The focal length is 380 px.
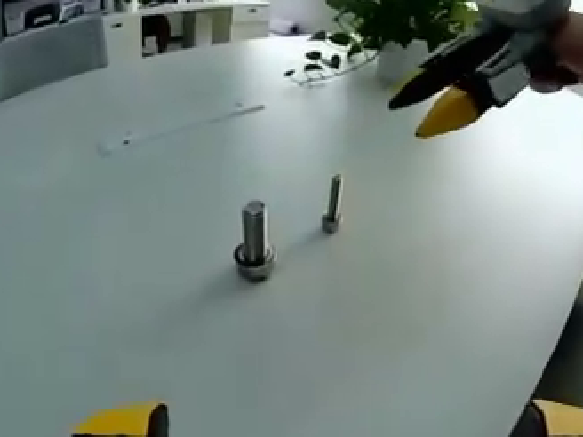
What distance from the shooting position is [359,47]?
819mm

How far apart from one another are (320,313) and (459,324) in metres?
0.118

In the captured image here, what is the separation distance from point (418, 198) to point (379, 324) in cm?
21.3

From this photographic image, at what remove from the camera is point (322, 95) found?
74.9 centimetres

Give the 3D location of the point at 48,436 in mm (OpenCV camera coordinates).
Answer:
(-171, 140, 184)

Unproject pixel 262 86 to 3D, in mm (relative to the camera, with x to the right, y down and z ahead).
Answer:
(-67, -284, 774)

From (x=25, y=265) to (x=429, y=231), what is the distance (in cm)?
42.8

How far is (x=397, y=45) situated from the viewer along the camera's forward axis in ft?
2.600

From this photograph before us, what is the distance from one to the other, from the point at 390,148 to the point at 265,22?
3023mm

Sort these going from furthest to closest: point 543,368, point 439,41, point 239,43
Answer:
point 239,43
point 439,41
point 543,368

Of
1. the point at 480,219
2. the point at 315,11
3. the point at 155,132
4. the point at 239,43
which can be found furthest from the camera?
the point at 315,11

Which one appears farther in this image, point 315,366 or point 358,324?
point 358,324

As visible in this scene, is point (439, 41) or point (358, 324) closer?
point (358, 324)

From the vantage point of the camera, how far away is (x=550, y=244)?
15.05 inches

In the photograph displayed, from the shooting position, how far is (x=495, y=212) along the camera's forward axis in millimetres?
429

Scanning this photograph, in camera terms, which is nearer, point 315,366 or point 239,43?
point 315,366

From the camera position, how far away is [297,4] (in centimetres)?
311.3

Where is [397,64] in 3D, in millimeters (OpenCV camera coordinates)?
(243, -372, 822)

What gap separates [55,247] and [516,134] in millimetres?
850

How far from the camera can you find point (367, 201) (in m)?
0.426

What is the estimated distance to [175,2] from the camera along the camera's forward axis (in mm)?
2779

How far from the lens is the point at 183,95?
71.7cm

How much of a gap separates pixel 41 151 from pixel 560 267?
0.753m
